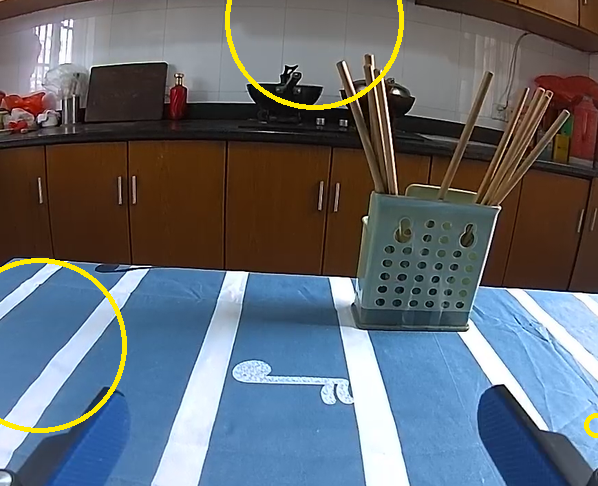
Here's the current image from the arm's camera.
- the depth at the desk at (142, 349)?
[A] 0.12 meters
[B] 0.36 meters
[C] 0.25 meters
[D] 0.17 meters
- B
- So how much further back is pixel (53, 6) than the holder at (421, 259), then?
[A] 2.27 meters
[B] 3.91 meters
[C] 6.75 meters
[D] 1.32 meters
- D
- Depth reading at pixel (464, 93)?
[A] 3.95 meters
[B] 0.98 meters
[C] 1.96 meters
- C
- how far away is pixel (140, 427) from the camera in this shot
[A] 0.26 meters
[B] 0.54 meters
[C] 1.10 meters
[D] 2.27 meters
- A
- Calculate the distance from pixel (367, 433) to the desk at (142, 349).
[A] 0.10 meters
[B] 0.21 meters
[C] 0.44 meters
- B
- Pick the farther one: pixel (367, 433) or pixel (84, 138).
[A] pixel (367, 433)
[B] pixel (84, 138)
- B
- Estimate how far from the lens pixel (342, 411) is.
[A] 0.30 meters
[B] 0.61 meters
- A
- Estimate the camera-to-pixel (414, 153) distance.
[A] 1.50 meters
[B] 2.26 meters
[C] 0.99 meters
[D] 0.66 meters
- A
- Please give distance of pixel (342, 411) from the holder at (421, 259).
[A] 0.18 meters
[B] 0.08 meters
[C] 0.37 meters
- A
